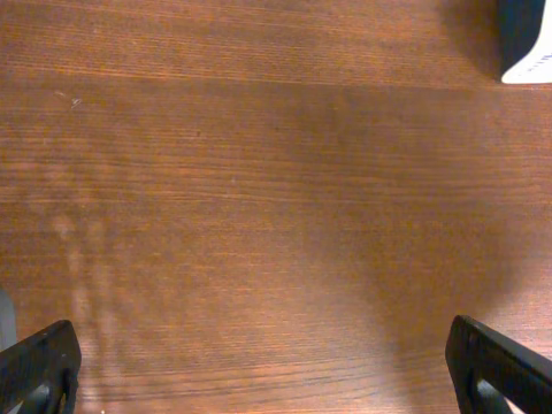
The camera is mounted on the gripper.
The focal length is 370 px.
> Tell which is farther away: pixel (529, 359) or pixel (492, 94).
Pixel (492, 94).
> I need to know: is pixel (166, 334) over 200 mm from the camera? Reply YES or NO.
YES.
> Say the depth of pixel (372, 45). Answer in millimetres.
341 mm.
> how far away is pixel (289, 205) from the camera in this shot
Answer in millimetres.
324 mm.
> How far away does pixel (143, 66) sit from the point where this was shot? Answer in millimetres.
315 mm.
> Distance of pixel (115, 54) from the lens? Answer in millimetres.
312 mm.
> How far from pixel (372, 45) is pixel (166, 334)? Answer in millimetres.
311 mm.
